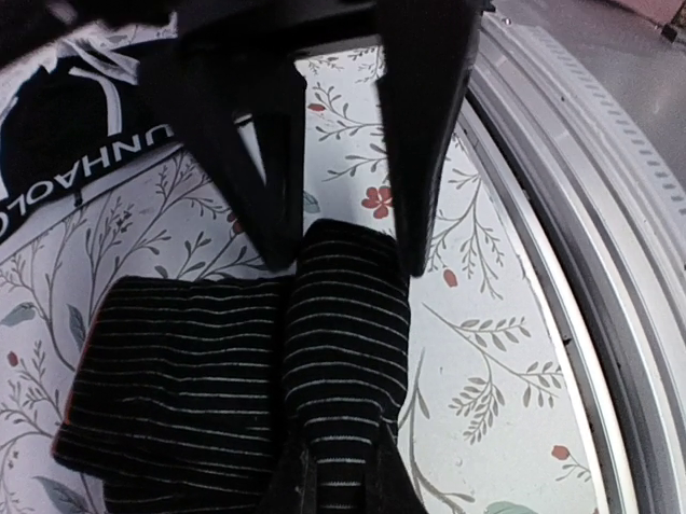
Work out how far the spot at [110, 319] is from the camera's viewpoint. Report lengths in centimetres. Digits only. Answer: 11.0
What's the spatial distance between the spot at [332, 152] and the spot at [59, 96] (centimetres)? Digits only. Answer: 23.9
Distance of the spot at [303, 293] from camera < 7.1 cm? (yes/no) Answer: No
